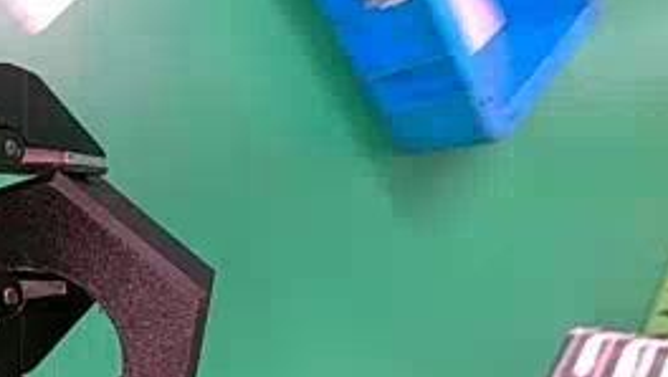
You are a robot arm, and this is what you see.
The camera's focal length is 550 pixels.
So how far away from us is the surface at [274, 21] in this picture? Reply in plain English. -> The camera is 16 inches from the surface at [274, 21].
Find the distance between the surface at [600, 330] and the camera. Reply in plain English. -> About 26 inches from the camera.
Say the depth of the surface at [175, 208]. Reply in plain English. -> Roughly 14 inches from the viewpoint.
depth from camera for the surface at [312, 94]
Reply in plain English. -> The camera is 17 inches from the surface at [312, 94].
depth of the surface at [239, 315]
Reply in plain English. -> Looks like 15 inches.
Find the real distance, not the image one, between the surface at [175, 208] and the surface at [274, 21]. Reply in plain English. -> It's about 6 inches.
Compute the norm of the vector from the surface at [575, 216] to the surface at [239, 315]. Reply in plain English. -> Around 19 inches, point to point.
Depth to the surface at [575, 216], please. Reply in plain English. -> Depth: 27 inches.
